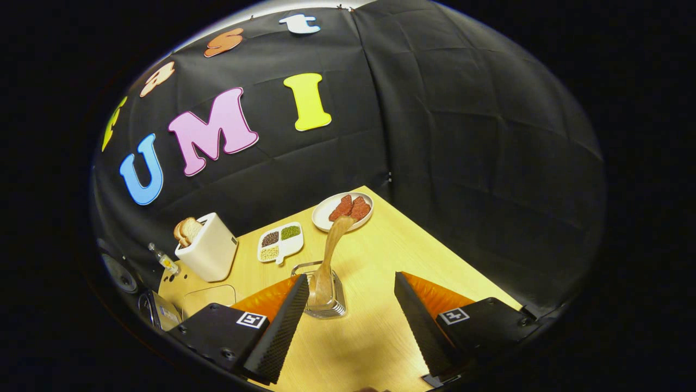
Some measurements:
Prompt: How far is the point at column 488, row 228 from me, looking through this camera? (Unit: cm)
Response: 57.5

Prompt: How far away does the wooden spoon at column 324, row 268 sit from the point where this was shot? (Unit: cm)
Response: 25.6

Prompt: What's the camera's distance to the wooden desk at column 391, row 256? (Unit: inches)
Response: 14.4

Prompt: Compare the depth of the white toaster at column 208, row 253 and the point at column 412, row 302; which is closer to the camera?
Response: point at column 412, row 302

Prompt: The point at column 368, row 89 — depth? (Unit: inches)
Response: 27.6

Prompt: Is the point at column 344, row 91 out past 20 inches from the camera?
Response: Yep

